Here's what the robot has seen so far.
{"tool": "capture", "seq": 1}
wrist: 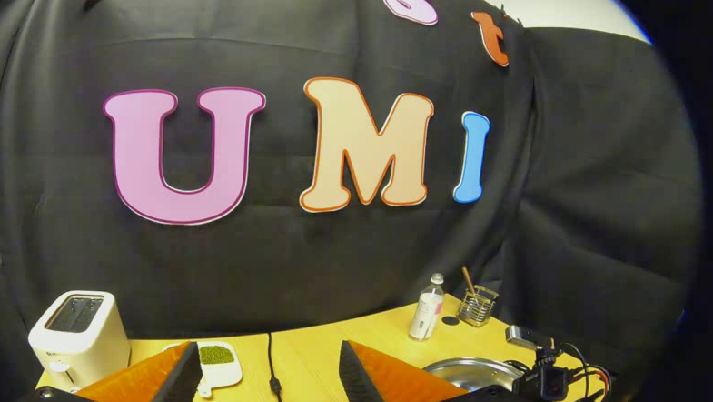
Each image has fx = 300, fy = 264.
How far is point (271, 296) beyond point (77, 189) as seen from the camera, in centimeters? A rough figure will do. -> Approx. 23 cm.
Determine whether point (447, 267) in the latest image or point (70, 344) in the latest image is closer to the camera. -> Point (70, 344) in the latest image.
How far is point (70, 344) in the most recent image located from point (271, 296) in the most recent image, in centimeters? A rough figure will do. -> Approx. 42 cm.
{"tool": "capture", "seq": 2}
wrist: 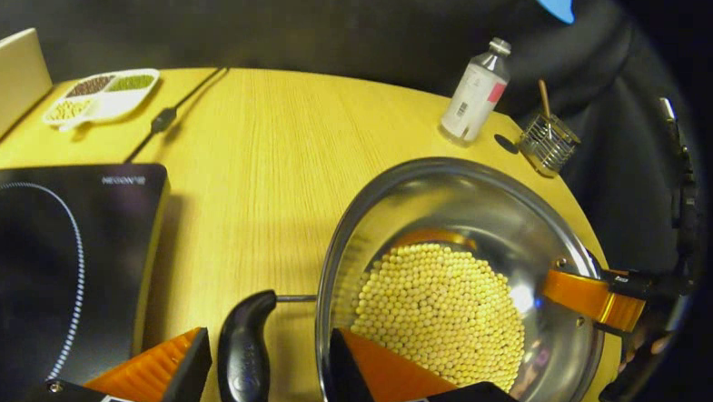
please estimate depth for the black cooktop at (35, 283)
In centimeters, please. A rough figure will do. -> Approx. 8 cm.
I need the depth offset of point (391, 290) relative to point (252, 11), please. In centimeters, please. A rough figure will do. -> Approx. -12 cm.
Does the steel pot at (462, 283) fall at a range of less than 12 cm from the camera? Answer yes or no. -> No.
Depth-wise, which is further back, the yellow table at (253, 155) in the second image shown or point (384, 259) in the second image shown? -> The yellow table at (253, 155) in the second image shown.
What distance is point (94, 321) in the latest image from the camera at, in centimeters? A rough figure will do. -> Approx. 9 cm.
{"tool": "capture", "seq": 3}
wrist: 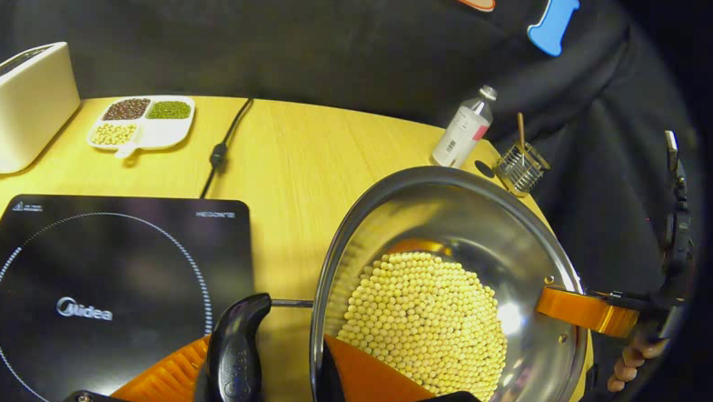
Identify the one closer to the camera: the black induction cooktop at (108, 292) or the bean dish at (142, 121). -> The black induction cooktop.
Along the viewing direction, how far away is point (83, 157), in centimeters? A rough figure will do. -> Approx. 26 cm.
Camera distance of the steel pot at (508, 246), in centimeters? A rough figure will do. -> Approx. 25 cm.
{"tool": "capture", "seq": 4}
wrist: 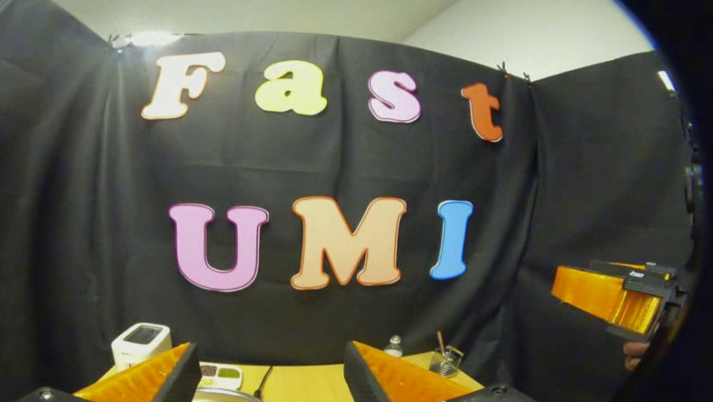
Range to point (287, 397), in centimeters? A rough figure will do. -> Approx. 59 cm.
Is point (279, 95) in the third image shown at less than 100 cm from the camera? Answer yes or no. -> Yes.
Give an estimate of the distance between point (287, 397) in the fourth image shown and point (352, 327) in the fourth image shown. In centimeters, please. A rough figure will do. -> Approx. 32 cm.
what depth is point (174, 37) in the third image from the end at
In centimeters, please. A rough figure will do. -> Approx. 32 cm.
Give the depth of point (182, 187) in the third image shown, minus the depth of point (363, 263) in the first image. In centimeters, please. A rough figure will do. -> -38 cm.
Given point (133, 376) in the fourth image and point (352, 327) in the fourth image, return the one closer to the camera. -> Point (133, 376) in the fourth image.
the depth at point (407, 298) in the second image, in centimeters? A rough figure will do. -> Approx. 20 cm.
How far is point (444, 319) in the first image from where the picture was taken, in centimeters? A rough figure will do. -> Approx. 70 cm.
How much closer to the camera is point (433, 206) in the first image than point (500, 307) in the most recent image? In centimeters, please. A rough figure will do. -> 28 cm.
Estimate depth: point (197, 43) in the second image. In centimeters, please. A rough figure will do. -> Approx. 34 cm.
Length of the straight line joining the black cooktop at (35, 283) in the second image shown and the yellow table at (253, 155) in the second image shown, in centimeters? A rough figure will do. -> Approx. 23 cm.
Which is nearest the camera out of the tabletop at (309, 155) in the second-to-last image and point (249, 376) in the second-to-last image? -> Point (249, 376) in the second-to-last image.
